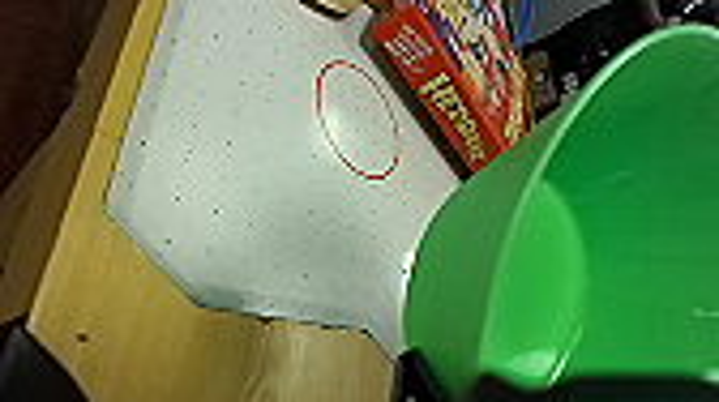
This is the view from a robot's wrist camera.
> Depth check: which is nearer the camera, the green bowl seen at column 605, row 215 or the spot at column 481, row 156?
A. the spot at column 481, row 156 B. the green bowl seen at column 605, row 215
B. the green bowl seen at column 605, row 215
